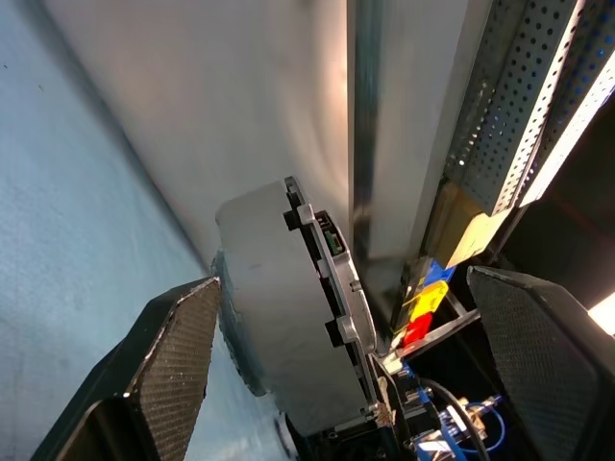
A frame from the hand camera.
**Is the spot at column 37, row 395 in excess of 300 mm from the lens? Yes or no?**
no

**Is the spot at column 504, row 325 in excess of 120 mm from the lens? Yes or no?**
no

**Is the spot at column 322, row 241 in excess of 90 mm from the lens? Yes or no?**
yes

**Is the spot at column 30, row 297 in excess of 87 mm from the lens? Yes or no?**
yes

